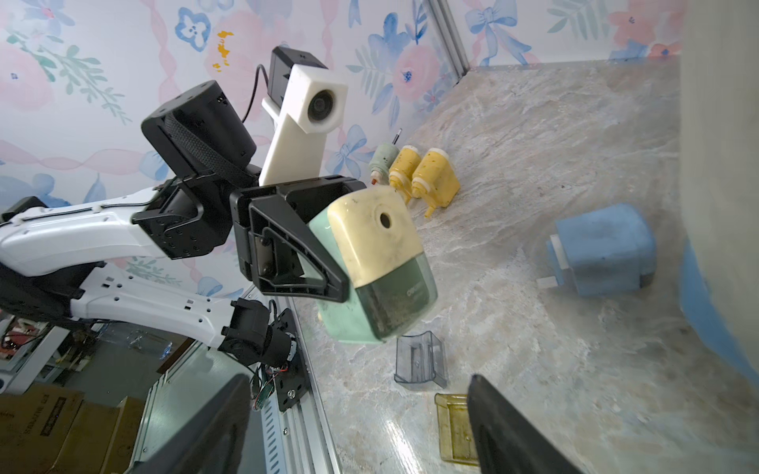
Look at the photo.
**Should the hand be moved left or right to match up with the yellow sharpener at (436, 186)?
A: left B: right**
B

**From where this photo was taken, how far away is the yellow sharpener at (436, 186)?
A: 88.0 in B: 18.3 in C: 40.2 in**
B

